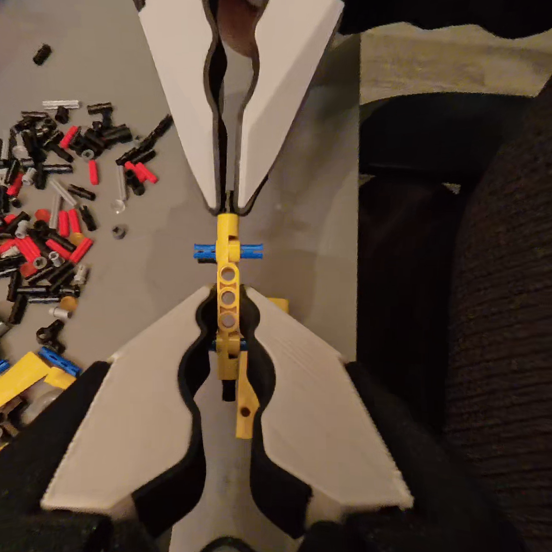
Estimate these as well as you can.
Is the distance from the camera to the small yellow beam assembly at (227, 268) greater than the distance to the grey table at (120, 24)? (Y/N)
N
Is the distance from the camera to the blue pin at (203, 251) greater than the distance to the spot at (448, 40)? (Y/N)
N
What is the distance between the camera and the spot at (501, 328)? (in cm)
16.8 centimeters
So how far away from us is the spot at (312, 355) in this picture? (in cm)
9.8 centimeters
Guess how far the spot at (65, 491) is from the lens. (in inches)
2.2 inches
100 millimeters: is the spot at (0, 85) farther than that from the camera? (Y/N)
Y
